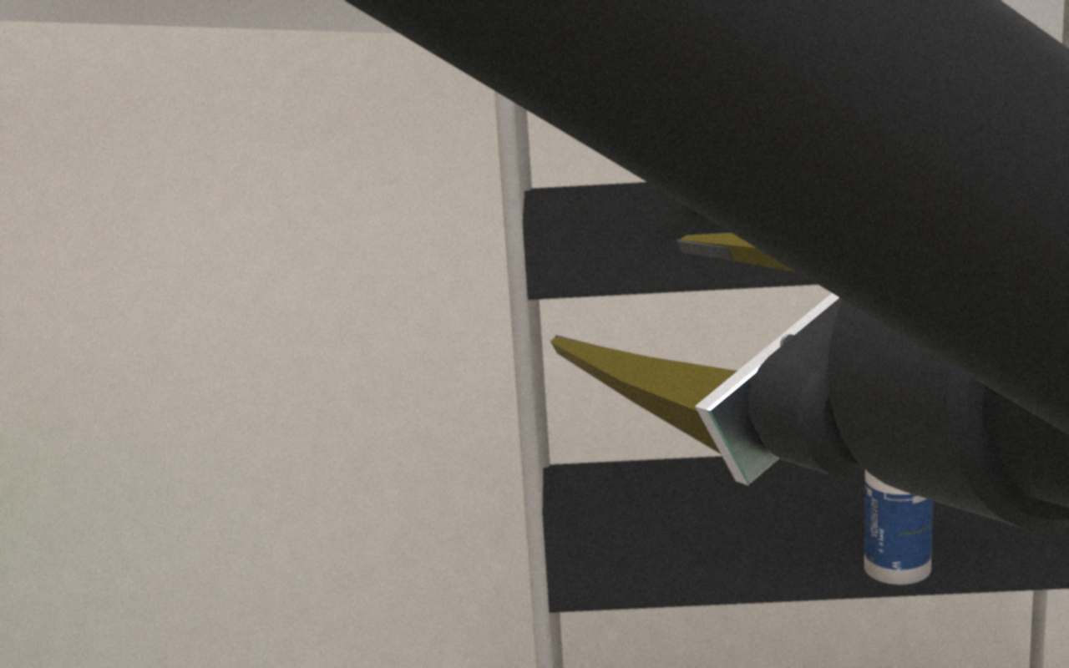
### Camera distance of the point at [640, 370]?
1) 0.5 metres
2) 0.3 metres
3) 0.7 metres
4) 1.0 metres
1

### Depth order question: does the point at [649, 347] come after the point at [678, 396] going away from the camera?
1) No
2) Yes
2

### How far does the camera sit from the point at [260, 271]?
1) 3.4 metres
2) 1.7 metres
1

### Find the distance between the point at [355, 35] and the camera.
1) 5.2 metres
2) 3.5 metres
1

